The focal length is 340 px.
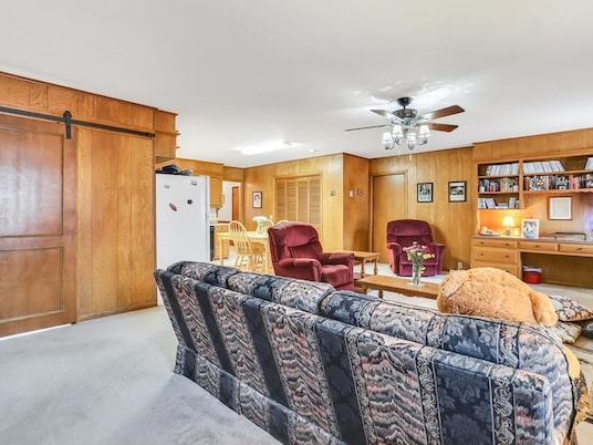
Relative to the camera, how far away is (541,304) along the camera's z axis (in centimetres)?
138

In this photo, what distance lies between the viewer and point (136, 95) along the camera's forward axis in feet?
11.3

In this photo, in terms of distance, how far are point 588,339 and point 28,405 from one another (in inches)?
162

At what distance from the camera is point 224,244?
7643 millimetres

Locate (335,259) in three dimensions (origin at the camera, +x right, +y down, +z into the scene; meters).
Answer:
(0.51, 0.48, 4.36)

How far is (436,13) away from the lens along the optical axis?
202cm

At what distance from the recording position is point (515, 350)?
3.12ft

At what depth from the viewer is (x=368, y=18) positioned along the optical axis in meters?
2.06

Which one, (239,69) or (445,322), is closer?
(445,322)

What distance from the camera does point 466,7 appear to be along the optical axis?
1946 mm

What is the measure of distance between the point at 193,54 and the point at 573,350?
3.74 metres

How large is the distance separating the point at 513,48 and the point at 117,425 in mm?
3485

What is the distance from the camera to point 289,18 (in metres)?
2.06

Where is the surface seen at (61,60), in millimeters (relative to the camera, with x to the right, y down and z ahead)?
(-1859, -1282, 2641)

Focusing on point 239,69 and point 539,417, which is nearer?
point 539,417

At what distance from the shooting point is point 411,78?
9.66 feet

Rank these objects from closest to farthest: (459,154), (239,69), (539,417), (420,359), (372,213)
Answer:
(539,417) → (420,359) → (239,69) → (459,154) → (372,213)

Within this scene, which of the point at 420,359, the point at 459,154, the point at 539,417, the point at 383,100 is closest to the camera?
the point at 539,417

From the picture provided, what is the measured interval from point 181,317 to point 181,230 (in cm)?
207

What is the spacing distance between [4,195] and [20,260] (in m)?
0.59

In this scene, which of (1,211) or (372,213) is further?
(372,213)

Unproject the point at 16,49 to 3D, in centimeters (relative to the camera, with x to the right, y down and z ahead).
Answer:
(-208, -129, 248)

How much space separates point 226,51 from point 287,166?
5.25m
